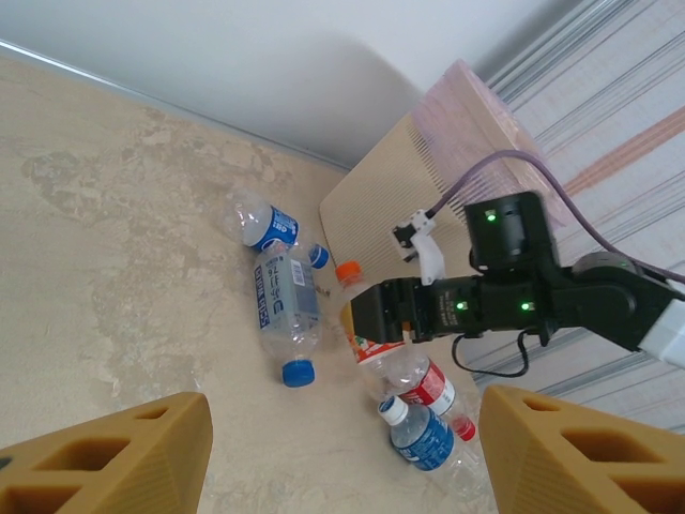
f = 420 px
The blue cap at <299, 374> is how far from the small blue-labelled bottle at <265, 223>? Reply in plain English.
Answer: The vector from the small blue-labelled bottle at <265, 223> to the blue cap at <299, 374> has a length of 17.6 cm.
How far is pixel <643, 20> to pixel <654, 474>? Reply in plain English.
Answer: The 3D distance between pixel <643, 20> and pixel <654, 474> comes to 90.3 cm.
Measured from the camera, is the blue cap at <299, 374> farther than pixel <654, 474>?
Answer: yes
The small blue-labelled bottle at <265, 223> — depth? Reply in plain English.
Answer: The camera depth at the small blue-labelled bottle at <265, 223> is 48.7 cm.
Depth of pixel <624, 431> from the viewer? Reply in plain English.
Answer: From the viewpoint of this photo, pixel <624, 431> is 6.9 cm away.
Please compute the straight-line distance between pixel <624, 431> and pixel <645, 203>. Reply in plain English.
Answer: The 3D distance between pixel <624, 431> and pixel <645, 203> comes to 77.2 cm.
